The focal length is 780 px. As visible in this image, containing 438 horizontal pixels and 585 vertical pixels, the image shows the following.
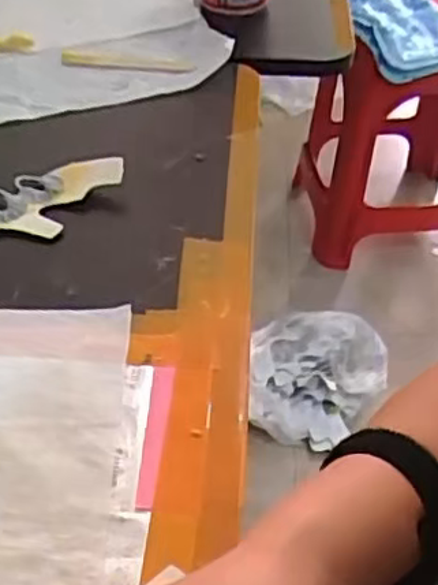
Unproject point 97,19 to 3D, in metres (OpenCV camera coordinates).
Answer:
(-0.109, -0.241, 0.738)

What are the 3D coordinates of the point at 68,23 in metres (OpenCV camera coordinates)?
(-0.133, -0.235, 0.730)

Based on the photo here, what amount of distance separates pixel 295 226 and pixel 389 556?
169.2 centimetres

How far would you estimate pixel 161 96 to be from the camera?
650 millimetres

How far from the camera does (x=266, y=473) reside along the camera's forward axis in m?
1.299

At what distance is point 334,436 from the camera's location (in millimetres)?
1333

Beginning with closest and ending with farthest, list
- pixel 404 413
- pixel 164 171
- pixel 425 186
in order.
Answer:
1. pixel 404 413
2. pixel 164 171
3. pixel 425 186

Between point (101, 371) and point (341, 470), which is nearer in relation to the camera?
point (341, 470)

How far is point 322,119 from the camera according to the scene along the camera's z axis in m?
1.830

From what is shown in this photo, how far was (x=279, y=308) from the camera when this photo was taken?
64.25 inches

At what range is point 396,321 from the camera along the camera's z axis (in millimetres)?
1744

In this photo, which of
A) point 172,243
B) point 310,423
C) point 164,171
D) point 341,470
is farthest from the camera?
point 310,423

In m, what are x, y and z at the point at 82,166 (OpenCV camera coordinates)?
(-0.094, -0.085, 0.553)

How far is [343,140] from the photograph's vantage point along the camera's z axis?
1.896 meters

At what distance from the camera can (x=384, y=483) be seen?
304mm

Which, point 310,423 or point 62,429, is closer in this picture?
point 62,429

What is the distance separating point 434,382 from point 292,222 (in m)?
1.618

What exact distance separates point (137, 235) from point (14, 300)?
9.2cm

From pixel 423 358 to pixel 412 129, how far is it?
2.208 feet

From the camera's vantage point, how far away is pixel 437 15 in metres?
1.550

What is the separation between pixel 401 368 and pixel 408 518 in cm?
120.7

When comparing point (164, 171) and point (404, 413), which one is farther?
point (164, 171)

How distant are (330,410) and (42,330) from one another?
96.0cm
